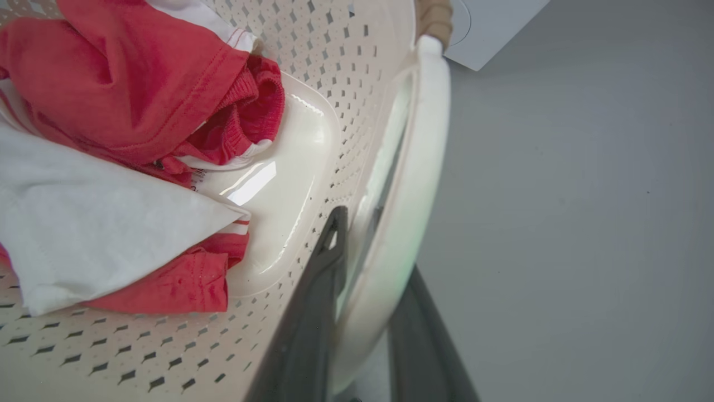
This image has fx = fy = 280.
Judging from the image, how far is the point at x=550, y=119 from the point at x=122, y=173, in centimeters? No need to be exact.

60 cm

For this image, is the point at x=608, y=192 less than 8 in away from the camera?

no

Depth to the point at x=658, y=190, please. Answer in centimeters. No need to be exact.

47 cm

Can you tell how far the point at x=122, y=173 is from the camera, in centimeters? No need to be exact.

21 cm

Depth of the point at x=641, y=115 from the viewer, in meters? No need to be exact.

0.49 m

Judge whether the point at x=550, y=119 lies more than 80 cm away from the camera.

no

